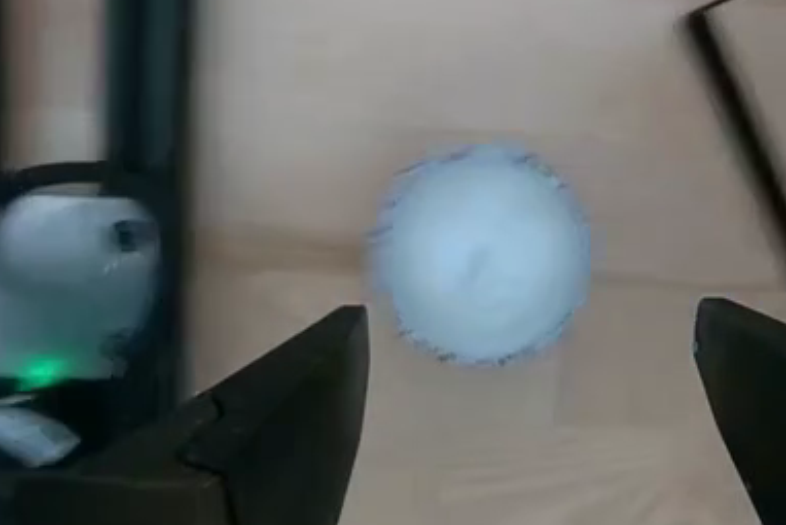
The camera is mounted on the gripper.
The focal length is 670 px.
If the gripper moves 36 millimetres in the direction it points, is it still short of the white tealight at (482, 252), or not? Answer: yes
